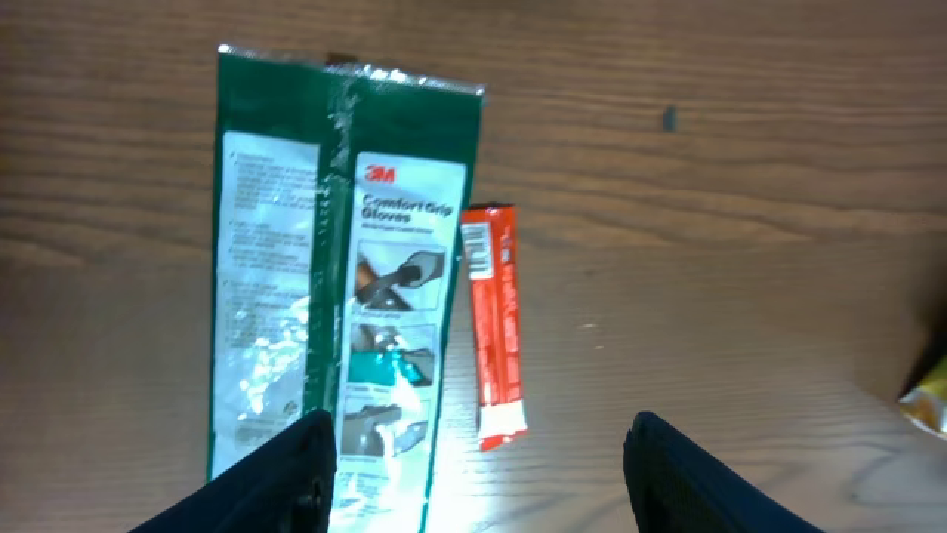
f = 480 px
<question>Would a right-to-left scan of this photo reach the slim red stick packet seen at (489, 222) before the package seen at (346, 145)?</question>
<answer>Yes</answer>
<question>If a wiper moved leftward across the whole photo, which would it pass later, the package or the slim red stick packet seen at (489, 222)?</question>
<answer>The package</answer>
